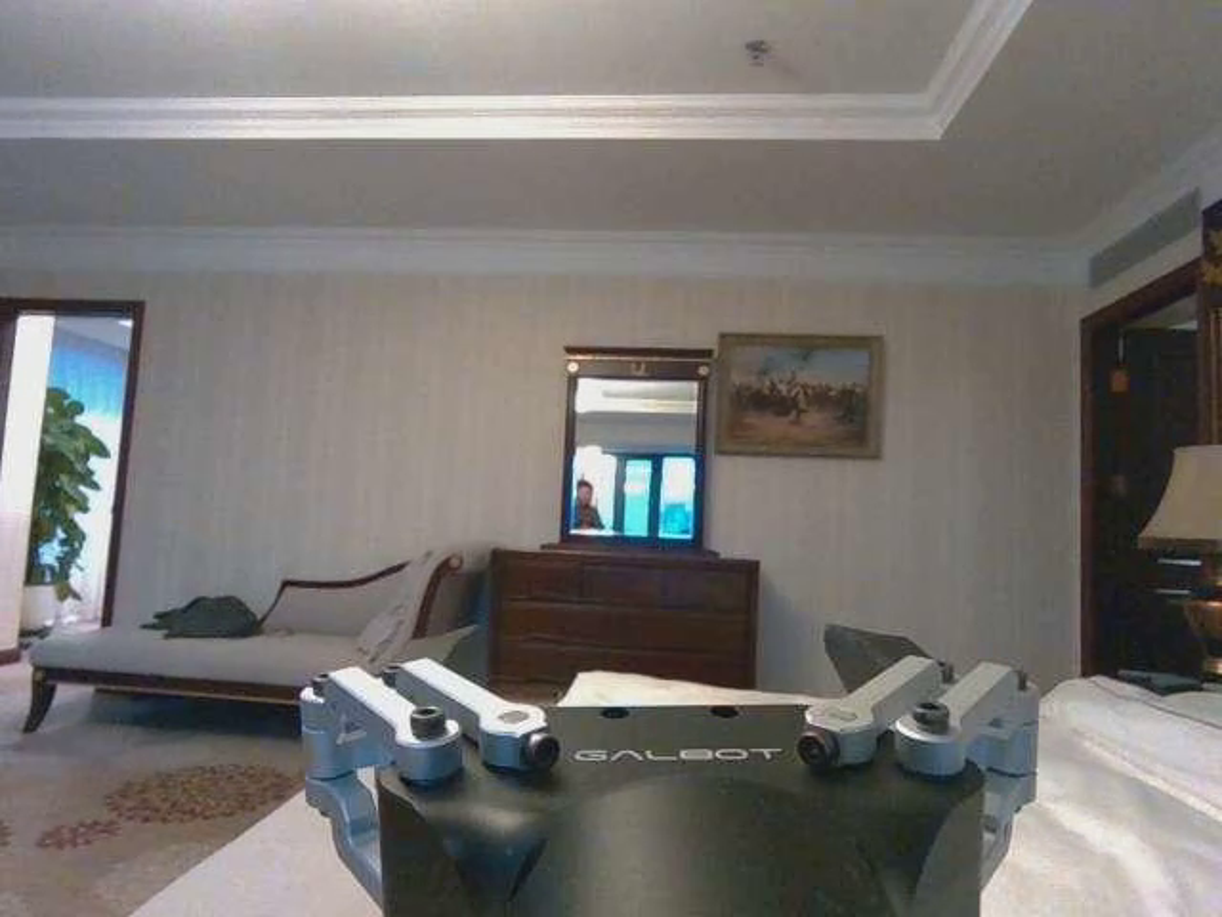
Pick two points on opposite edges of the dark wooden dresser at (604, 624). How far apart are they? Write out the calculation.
Physical size ≈ 110.3 cm
Opposite edges: (491, 624), (755, 624)
Size in pixels = 755 − 491 = 264 px
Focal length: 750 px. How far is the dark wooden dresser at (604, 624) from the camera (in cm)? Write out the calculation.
Distance from the camera = focal length × physical size ÷ size in pixels = 750 × 110.3 ÷ 264 = 313.4 cm
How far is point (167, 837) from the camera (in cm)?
215.9
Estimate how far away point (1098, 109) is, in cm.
254.2
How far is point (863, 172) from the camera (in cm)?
304.1
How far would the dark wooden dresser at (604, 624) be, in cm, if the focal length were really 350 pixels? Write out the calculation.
Distance from the camera = focal length × physical size ÷ size in pixels = 350 × 110.3 ÷ 264 = 146.2 cm
